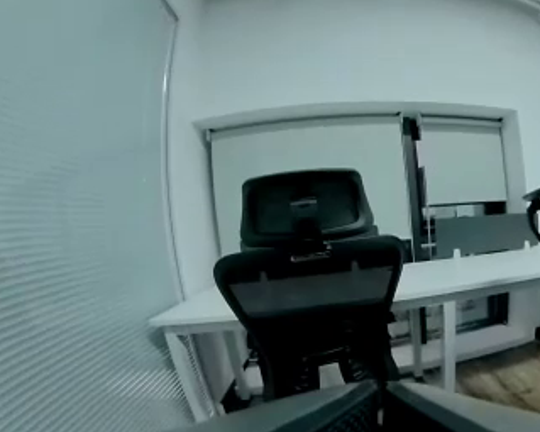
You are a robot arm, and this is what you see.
Input: I want to know how far the spot at pixel x=430, y=102 is from the chair located at x=310, y=299.
Output: They're about 1.57 metres apart.
Input: Not the pixel distance, the real one: how far is the spot at pixel x=336, y=36 from the spot at pixel x=361, y=153?
Output: Roughly 0.85 metres.
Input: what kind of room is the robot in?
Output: It looks like an office with white walls and a desk by the window.
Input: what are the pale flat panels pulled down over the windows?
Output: They are roller blinds.
Input: How far away does the spot at pixel x=430, y=102 sit from the point where this was shot?
Output: Its depth is about 1.44 metres.
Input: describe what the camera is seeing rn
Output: A black mesh-backed office chair with a headrest stands at a white desk, with windows and pale blinds behind it and a striped translucent panel on the left.
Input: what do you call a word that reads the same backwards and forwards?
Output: A palindrome
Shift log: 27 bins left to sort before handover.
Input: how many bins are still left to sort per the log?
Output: There are 27 bins left to sort.
